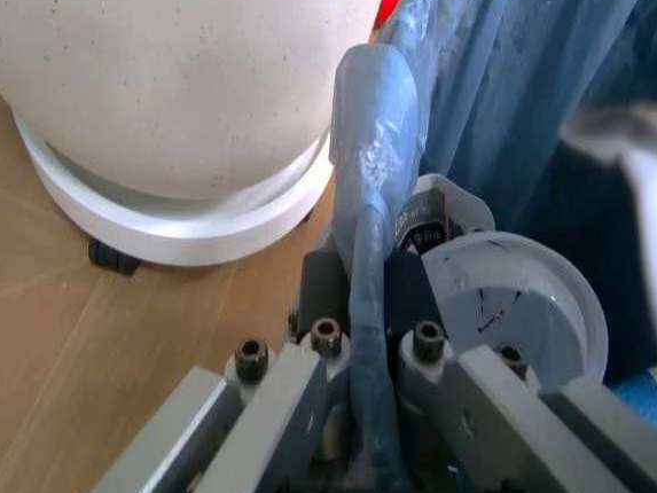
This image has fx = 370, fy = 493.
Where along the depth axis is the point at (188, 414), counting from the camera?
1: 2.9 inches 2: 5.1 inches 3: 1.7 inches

1

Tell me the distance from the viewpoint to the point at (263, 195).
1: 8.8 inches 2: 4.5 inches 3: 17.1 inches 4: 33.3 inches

3

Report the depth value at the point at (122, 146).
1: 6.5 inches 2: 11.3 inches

2

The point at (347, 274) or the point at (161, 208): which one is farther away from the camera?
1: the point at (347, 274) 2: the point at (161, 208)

2

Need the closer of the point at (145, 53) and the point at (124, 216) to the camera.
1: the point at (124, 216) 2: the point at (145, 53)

2

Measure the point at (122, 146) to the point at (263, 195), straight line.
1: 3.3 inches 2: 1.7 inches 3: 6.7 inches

3

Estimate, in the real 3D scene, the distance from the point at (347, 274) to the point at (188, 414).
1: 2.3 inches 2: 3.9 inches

1

